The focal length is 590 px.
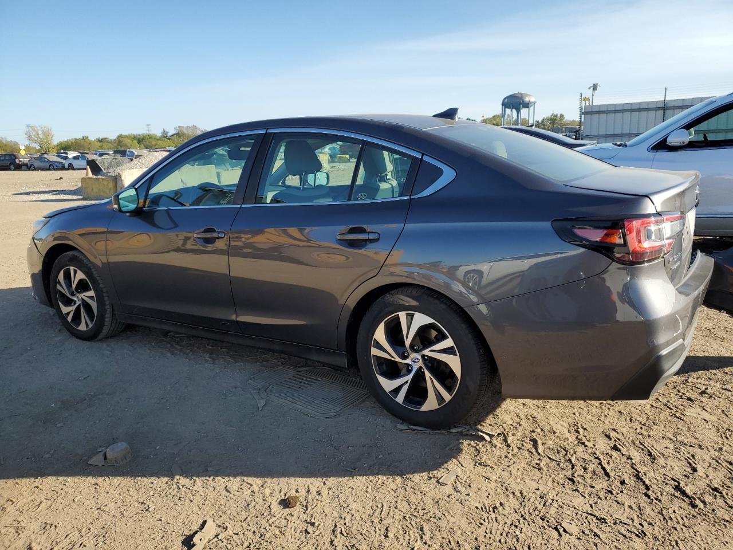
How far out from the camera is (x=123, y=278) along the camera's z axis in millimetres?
4363

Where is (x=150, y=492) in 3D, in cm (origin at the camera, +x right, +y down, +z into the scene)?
(-102, 103, 277)

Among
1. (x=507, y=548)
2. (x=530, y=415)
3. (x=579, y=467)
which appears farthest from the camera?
(x=530, y=415)

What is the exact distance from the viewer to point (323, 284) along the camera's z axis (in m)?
3.35

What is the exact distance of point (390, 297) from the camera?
3.15 meters

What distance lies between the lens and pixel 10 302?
5.95m

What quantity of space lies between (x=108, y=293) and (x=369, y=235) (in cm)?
244

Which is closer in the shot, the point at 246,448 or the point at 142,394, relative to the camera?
the point at 246,448

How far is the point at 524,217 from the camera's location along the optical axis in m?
2.74

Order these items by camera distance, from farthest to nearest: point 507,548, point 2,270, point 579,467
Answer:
point 2,270, point 579,467, point 507,548

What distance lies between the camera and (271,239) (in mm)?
3525

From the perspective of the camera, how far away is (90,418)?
3486 millimetres

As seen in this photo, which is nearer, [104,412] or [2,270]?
[104,412]

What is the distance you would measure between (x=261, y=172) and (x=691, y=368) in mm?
3135

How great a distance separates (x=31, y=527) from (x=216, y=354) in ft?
6.40

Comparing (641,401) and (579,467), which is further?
(641,401)

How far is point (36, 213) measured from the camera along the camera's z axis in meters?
14.2

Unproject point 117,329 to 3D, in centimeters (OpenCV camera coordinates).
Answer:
(-201, 44, 473)

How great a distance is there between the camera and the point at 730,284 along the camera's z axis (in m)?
3.64

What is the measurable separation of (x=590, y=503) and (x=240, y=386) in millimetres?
2231

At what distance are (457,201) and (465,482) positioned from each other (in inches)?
53.6

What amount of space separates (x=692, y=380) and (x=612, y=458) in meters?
1.23

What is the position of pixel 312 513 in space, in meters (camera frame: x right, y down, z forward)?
(-0.24, 1.05, 2.58)
